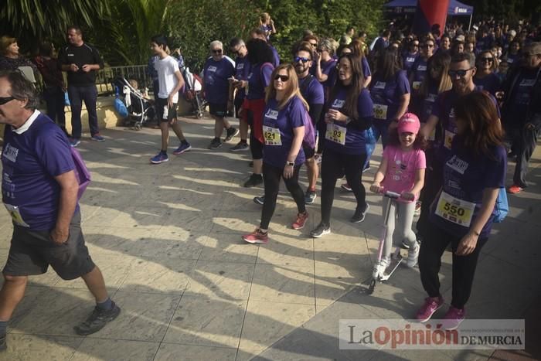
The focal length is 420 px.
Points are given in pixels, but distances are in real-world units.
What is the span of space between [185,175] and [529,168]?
5136 mm

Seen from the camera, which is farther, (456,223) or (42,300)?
(42,300)

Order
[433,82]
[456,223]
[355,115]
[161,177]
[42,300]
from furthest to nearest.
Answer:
1. [161,177]
2. [433,82]
3. [355,115]
4. [42,300]
5. [456,223]

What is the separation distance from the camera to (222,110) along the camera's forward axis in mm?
6871

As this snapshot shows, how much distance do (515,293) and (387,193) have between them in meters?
1.44

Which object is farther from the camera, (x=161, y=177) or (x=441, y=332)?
(x=161, y=177)

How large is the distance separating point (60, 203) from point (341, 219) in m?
3.07

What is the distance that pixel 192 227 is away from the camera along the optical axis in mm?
4625

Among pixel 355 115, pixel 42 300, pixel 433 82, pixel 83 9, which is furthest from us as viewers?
pixel 83 9

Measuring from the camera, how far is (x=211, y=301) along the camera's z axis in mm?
3445

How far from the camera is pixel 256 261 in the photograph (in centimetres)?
401

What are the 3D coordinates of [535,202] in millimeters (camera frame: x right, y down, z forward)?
(3286, 269, 5238)

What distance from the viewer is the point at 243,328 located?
3160 millimetres

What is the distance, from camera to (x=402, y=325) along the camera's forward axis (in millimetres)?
3197

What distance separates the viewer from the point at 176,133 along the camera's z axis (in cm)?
671

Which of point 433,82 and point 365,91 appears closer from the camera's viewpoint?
point 365,91

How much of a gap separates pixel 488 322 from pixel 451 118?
1716 mm

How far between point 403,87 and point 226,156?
124 inches

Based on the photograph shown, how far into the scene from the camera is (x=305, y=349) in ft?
9.72

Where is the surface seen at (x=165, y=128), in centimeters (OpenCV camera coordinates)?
(-157, -78, 632)

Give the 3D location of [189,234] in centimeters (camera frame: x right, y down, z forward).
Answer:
(-86, 57, 448)

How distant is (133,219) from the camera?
4.80 meters

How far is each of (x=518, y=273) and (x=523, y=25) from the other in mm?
23277
